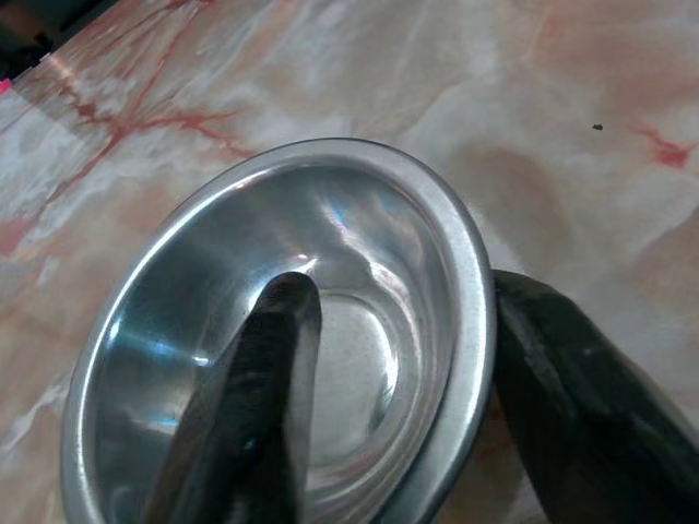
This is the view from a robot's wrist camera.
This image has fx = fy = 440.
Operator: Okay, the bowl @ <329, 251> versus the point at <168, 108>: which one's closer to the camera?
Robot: The bowl @ <329, 251>
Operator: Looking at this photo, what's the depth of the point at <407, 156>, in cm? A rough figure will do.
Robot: About 11 cm
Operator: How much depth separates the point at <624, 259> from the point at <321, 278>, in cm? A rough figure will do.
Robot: About 3 cm
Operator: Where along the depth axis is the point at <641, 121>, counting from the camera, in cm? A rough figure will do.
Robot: About 14 cm
